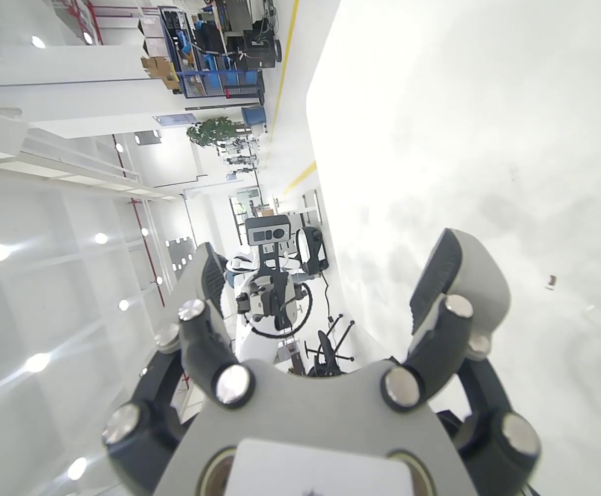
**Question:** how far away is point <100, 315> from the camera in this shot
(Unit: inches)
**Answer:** 187.9 inches.

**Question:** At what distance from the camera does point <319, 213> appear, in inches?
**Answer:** 115.6 inches.

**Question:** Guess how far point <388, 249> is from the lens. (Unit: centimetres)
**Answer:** 32.9 centimetres.

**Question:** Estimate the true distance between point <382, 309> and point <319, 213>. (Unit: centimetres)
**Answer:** 260.7 centimetres.

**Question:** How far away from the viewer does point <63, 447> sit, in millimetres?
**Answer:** 3762 millimetres.

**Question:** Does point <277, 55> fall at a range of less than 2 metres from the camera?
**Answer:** No.

